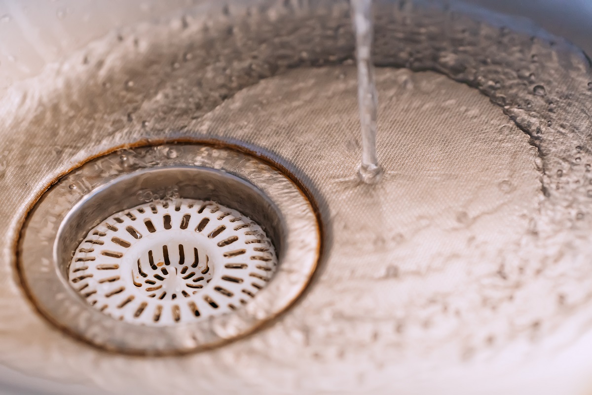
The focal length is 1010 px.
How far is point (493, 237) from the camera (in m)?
0.367
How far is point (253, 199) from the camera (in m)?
0.392
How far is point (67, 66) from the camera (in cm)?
42.6
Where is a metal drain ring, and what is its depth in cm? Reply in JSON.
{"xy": [166, 189], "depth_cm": 40.6}
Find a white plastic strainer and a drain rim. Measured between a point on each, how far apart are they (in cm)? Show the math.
White plastic strainer: at (171, 263), depth ≈ 39.5 cm
Drain rim: at (182, 334), depth ≈ 34.2 cm
Difference across the image ≈ 2.3 cm
Depth difference = 39.5 − 34.2 = 5.3 cm
Straight-line distance = √(difference across the image² + depth difference²) = √(2.3² + 5.3²) = 5.8 cm
